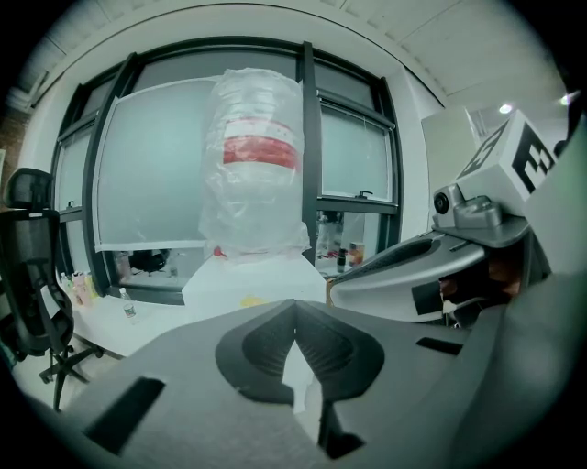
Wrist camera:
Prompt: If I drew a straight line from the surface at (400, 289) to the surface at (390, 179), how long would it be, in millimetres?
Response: 1409 mm.

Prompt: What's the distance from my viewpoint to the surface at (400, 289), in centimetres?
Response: 6.2 cm.

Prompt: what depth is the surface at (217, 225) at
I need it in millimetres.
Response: 259 mm.

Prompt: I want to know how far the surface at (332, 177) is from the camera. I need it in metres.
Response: 0.918 m.

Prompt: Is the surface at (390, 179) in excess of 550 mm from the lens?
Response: Yes.

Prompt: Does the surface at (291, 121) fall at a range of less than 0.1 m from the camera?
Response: No.

